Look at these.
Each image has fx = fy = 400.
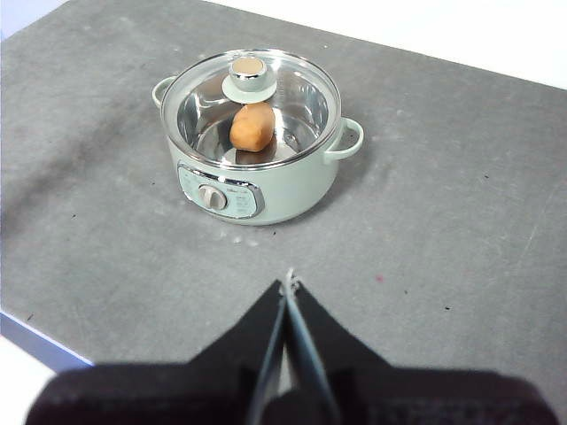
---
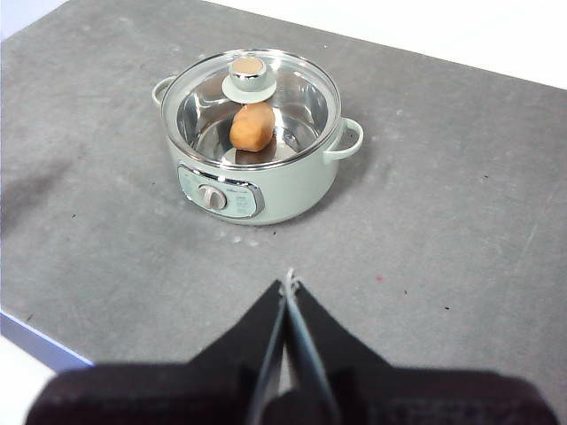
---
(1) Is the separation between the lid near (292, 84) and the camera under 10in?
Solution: no
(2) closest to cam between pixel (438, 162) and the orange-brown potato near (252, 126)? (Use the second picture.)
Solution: the orange-brown potato near (252, 126)
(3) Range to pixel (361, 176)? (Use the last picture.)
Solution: 24.9in
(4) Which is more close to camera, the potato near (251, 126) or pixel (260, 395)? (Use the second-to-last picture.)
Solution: pixel (260, 395)
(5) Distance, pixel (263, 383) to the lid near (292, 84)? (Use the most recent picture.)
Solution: 21.4in
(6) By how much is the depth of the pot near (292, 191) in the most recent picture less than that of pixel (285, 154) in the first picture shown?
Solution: 4.3in
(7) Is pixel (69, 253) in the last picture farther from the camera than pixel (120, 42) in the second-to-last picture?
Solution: no
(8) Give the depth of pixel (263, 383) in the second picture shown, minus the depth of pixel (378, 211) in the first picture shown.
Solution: -20.0in
